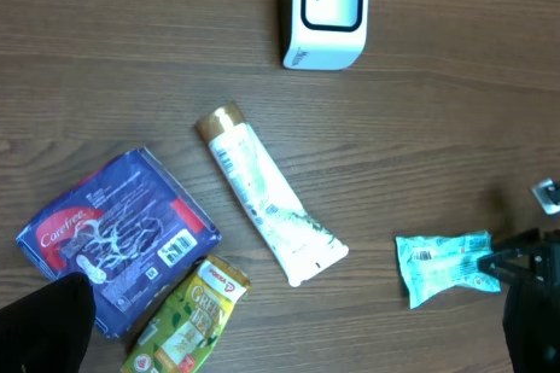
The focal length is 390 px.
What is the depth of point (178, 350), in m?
0.357
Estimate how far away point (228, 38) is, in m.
0.463
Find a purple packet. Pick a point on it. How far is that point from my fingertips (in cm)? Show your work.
Where the fingertips would meet: pixel (289, 295), depth ≈ 9.5 cm
Purple packet: pixel (123, 229), depth ≈ 34.8 cm
Ahead = object depth - fingertip depth = 34.8 - 9.5 = 25.3 cm
Right of the fingertips ≈ -15.0 cm
Down from the fingertips ≈ 3.1 cm
Straight-line distance = √(ahead² + right² + down²) = √(25.3² + (-15.0)² + 3.1²) = 29.6 cm
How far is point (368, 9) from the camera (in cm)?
52.5
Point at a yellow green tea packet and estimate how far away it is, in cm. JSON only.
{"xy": [179, 337], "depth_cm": 36.2}
